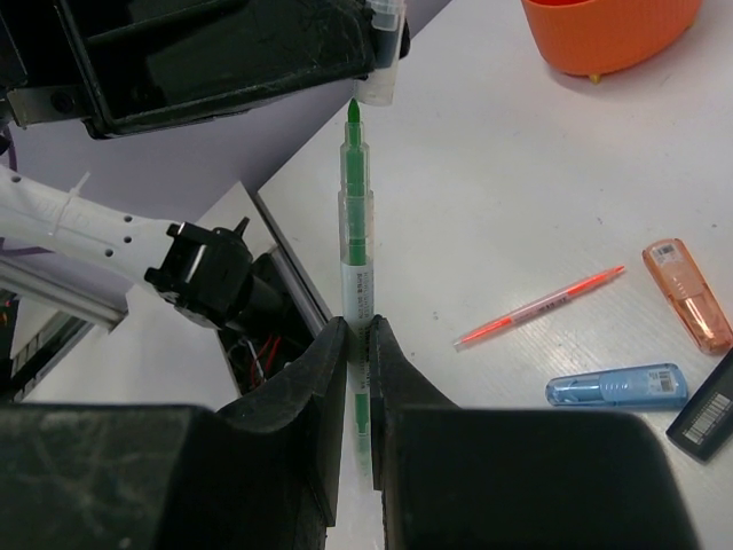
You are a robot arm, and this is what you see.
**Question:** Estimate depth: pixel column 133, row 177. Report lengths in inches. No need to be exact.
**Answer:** about 25 in

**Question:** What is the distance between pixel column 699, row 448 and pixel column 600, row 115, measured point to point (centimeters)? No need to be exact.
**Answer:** about 30 cm

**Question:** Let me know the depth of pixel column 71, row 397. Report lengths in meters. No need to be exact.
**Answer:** about 0.68 m

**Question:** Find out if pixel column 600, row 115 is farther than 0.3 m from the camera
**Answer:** yes

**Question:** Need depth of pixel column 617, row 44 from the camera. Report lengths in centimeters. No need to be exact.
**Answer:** about 39 cm

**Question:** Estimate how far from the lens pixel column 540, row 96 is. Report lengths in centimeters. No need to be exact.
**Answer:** about 47 cm

